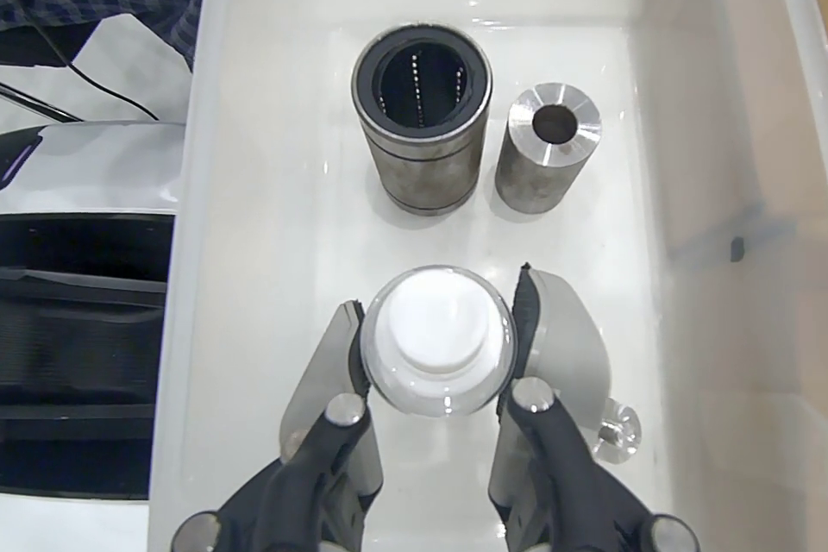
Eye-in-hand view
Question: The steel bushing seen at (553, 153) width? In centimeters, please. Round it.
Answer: 4 centimeters

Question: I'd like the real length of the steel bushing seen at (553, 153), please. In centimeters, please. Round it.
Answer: 6 centimeters

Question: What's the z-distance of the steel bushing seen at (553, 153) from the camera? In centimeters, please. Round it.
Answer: 16 centimeters

